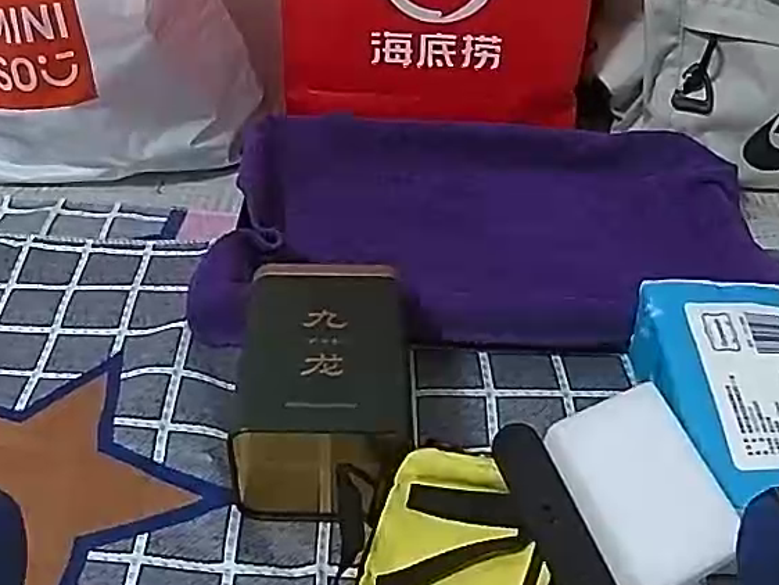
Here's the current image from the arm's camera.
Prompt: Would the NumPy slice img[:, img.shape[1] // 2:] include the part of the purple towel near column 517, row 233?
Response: yes

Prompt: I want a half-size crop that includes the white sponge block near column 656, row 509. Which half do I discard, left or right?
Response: left

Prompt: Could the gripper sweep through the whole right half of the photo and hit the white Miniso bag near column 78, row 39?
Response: no

